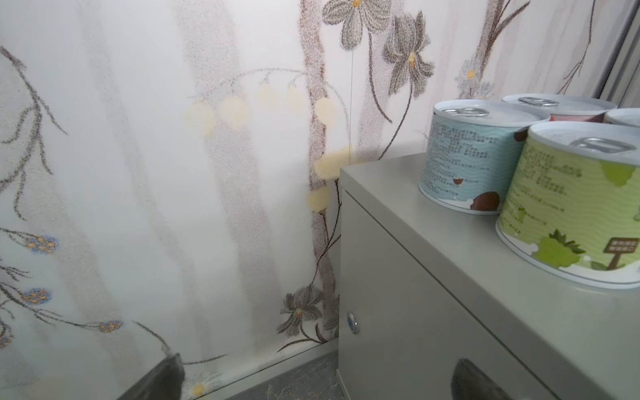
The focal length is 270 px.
What distance separates point (575, 186) from the camera? Somewhere near 5.3 inches.
Point (575, 186) to point (154, 355), how far? My estimate is 19.4 inches.
For point (57, 84) and point (501, 75), which is farther from the camera? Point (501, 75) is further away.
Next, the distance between point (501, 75) and point (57, 84). Roughly 23.6 inches in a straight line.
Say the depth of point (588, 325). Point (588, 325) sits about 4.8 inches away.
